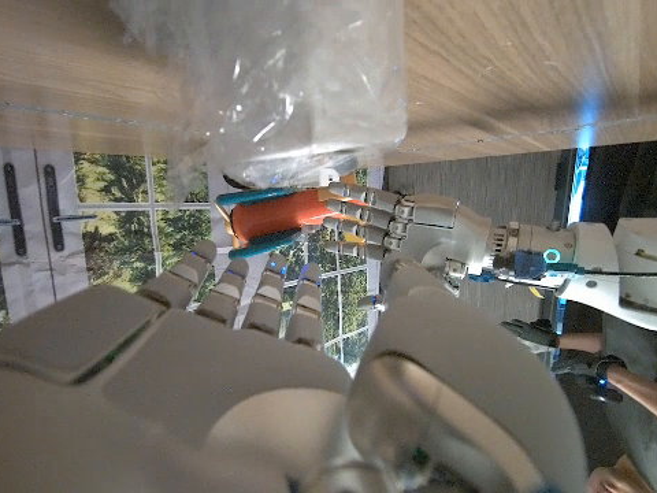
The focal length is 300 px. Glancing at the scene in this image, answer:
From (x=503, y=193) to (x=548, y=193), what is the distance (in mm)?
191

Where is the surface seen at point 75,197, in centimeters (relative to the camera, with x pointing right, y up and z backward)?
(-41.9, 7.4, -47.3)

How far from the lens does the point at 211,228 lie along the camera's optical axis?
650mm

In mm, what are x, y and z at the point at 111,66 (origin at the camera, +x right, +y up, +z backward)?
(-132, 101, -178)

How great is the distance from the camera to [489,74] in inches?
8.76

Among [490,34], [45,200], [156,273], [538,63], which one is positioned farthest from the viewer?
[156,273]

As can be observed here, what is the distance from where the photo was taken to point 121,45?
0.155 meters

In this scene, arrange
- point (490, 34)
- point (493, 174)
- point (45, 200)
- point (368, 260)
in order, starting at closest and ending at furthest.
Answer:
point (490, 34), point (45, 200), point (368, 260), point (493, 174)

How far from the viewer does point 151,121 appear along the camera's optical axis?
0.303 m

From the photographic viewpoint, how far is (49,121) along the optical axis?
28.7 cm

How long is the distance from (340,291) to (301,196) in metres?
0.511

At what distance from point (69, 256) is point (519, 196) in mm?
1886

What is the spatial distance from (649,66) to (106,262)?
67.9 cm

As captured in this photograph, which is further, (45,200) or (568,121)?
(45,200)

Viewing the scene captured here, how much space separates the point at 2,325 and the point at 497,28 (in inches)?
25.86

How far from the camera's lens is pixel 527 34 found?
0.171m

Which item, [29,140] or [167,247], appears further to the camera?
[167,247]

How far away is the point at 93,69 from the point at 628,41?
0.310m

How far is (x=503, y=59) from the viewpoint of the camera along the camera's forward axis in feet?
0.651

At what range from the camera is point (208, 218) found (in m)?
0.644

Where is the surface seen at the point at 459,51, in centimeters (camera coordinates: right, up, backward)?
(7.3, 10.2, -18.4)

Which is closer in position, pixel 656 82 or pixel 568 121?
pixel 656 82

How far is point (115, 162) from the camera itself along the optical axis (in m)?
0.511
